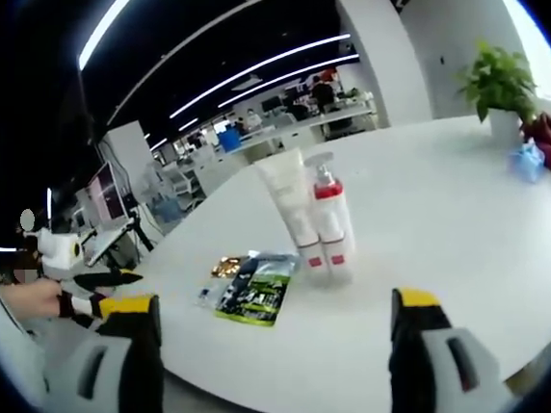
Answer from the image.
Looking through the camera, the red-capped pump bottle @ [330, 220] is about 0.22 m away.
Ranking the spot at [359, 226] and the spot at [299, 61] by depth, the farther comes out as the spot at [299, 61].
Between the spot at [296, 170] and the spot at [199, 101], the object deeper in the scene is the spot at [199, 101].
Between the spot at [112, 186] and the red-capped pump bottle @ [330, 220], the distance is 0.76 m.
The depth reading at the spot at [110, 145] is 3.16 m.
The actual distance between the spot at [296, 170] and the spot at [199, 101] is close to 5.54 m.
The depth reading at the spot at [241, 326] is 0.25 m.
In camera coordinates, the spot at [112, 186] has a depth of 0.57 m.
